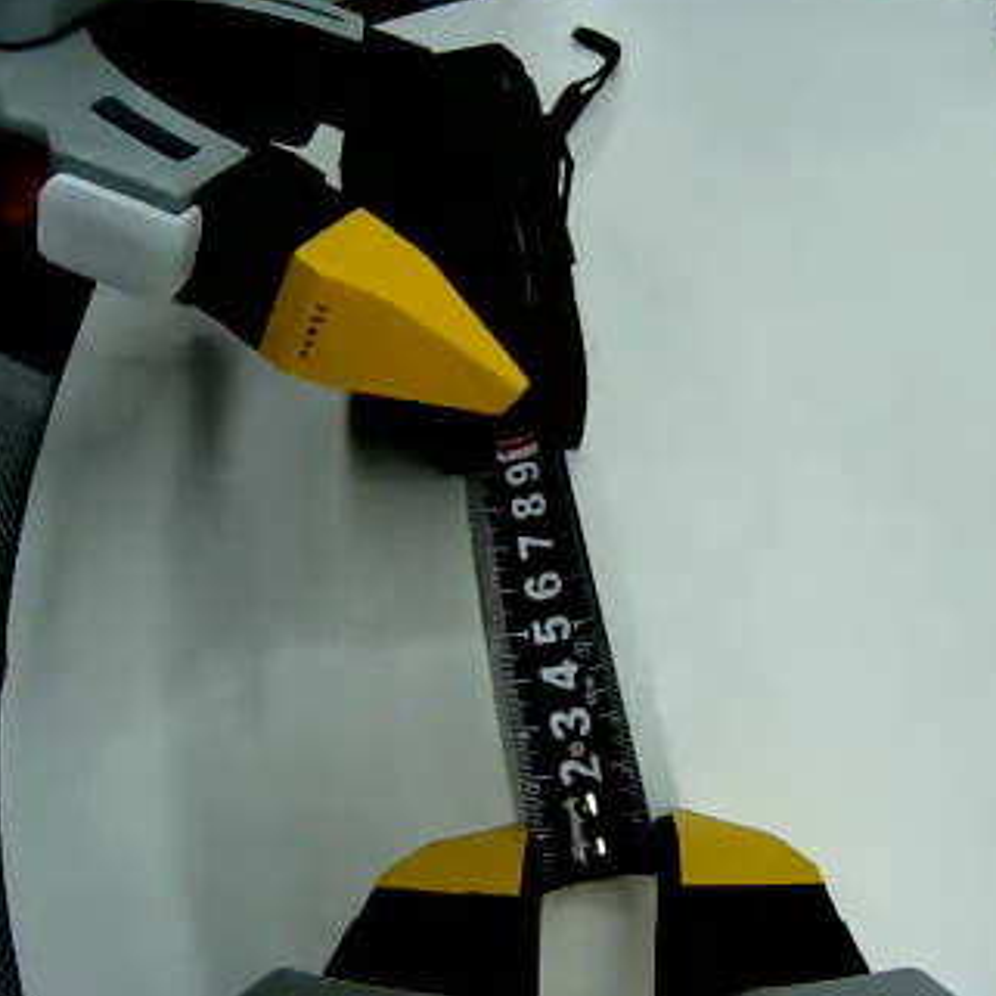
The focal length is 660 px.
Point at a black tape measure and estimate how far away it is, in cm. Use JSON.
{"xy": [587, 820], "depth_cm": 10.6}
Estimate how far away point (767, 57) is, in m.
0.267
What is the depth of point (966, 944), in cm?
10.4
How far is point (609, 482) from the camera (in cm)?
16.7
